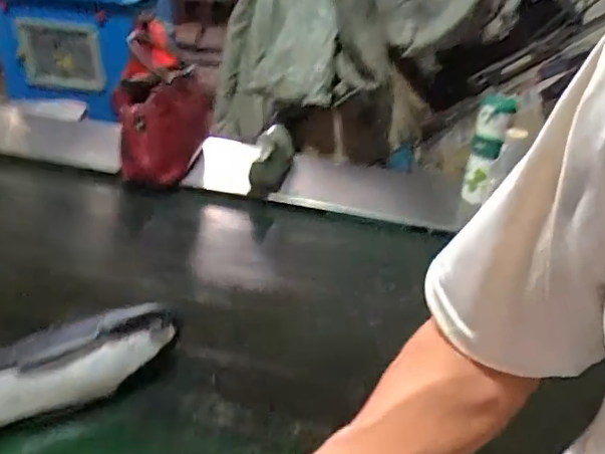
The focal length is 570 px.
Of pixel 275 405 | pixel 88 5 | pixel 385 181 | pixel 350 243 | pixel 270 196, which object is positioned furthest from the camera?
pixel 88 5

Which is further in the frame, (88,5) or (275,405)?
(88,5)

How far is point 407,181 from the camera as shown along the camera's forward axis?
1362 mm

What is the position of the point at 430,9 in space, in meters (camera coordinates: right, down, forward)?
(0.313, -0.529, 1.384)

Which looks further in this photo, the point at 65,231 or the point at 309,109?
the point at 309,109

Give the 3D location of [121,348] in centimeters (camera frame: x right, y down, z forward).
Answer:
(-23.3, 15.6, 73.4)

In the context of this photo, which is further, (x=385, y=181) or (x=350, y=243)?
(x=385, y=181)

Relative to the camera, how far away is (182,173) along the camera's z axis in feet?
4.098

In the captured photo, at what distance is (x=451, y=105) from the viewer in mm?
1556

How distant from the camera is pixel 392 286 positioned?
99.0 centimetres

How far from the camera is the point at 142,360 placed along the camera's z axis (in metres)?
0.752

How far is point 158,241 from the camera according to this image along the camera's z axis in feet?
3.799

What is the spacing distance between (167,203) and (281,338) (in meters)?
0.446

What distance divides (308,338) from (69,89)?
6.836 feet

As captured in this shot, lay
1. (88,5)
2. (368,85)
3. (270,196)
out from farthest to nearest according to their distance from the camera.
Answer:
(88,5)
(368,85)
(270,196)

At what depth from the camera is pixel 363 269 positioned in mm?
1015

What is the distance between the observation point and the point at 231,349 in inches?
33.11

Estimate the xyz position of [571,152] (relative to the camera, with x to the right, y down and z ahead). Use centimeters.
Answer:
(13.5, -3.8, 28.5)

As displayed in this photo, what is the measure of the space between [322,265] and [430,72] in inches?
28.71

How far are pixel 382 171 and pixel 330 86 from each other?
30.9 cm

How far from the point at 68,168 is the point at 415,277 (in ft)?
2.455

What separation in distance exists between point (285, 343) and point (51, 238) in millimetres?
539

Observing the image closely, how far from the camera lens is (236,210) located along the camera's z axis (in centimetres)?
114.7
